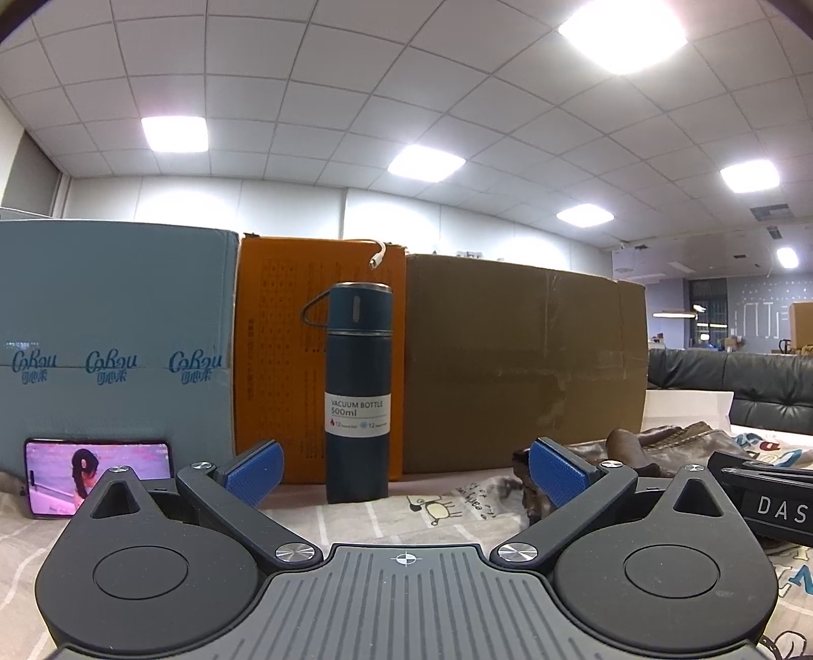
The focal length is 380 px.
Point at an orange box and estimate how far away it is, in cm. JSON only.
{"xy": [278, 351], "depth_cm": 39.7}
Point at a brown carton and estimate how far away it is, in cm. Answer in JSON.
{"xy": [518, 354], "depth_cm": 48.4}
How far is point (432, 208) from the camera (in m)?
4.417
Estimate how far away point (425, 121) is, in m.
2.633
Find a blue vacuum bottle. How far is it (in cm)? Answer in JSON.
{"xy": [360, 308], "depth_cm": 33.9}
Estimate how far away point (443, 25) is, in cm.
151.0
